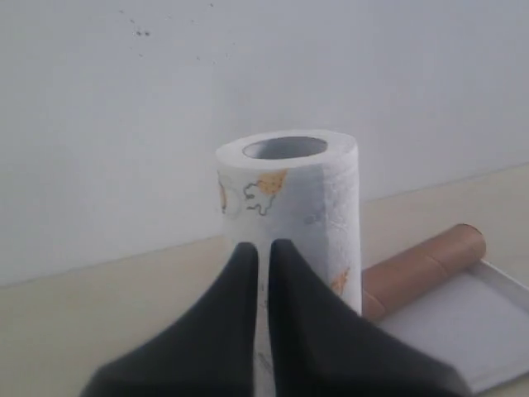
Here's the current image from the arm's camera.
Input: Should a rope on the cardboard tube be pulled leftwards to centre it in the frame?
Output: yes
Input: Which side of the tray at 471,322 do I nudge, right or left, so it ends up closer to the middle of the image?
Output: right
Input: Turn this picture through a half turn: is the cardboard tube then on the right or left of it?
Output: left
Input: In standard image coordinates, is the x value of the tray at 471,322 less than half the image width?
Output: no
